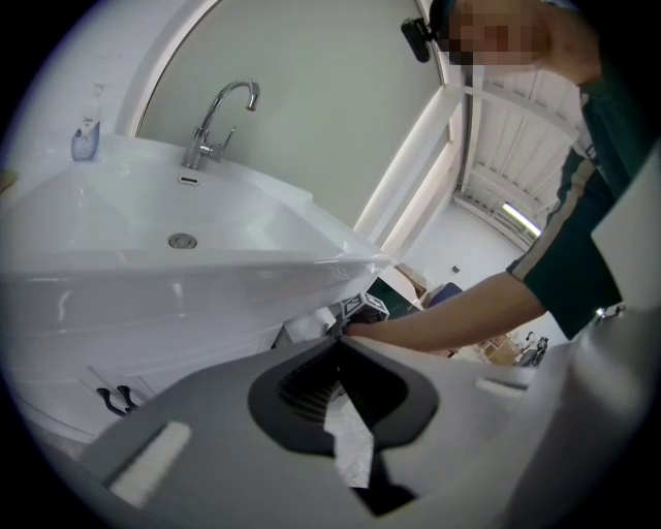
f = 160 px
Input: Checking: how far is the surface at (241, 181) from my camera right now?
Output: 0.4 m.
Input: I want to know how far the surface at (308, 298) is from the camera.
Output: 0.3 m.
Input: Depth to the surface at (386, 250), please.
Output: 2.3 m.
Input: Under 4.8 m from the camera, the surface at (409, 226)? (Y/N)
Output: Y.
Input: Estimate the distance from the camera to the surface at (378, 177).
Output: 1.2 m.
Input: Quick one: depth of the surface at (439, 175)?
Output: 1.8 m.
Input: distance the surface at (439, 175) and the surface at (257, 257)
Output: 2.6 m.
